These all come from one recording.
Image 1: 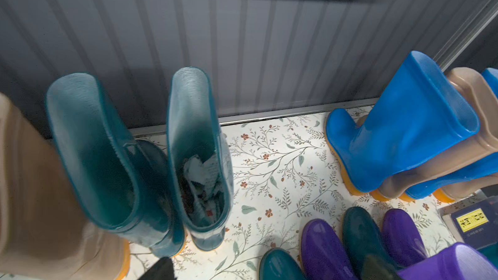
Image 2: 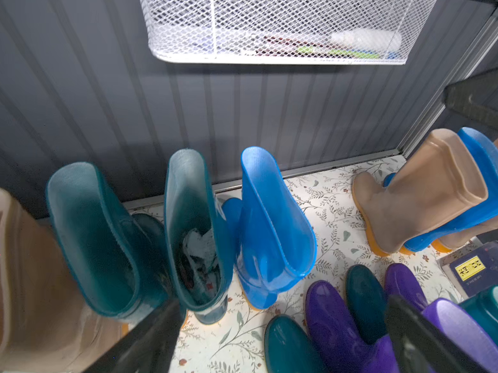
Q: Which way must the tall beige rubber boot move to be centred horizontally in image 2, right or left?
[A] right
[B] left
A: B
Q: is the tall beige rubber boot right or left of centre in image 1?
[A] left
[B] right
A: A
